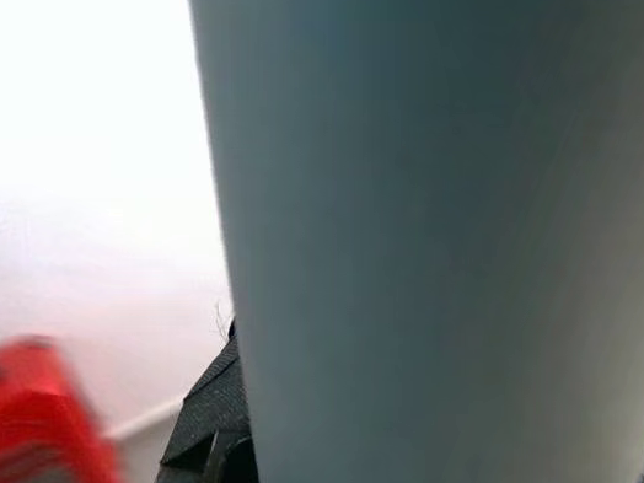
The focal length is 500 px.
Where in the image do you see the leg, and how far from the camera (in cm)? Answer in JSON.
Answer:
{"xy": [445, 250], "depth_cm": 5.0}

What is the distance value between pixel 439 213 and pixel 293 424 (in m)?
0.034

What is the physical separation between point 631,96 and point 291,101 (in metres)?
0.029

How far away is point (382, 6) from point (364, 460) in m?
0.050

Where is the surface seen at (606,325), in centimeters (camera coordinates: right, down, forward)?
(3.0, 0.9, 5.0)

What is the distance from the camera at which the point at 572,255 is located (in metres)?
0.048

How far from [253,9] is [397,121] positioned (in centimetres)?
1.6

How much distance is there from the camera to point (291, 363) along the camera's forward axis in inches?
2.35

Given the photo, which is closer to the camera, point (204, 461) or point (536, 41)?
point (536, 41)

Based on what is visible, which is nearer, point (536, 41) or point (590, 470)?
point (536, 41)

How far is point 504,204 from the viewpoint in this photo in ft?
0.154

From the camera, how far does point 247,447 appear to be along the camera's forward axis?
6.9cm

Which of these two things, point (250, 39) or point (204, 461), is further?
point (204, 461)

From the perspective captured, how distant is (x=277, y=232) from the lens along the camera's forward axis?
54 mm

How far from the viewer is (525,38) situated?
0.037 m

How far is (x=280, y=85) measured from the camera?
44mm

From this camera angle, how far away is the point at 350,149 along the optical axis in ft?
0.150

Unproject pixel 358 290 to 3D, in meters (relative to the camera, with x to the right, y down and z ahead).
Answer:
(0.004, 0.005, 0.053)
